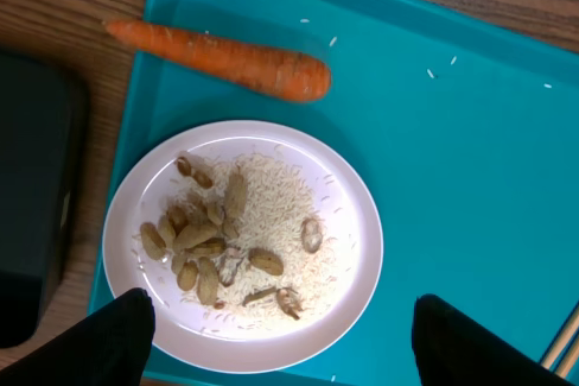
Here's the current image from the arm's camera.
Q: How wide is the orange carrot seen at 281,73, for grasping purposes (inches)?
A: approximately 0.8 in
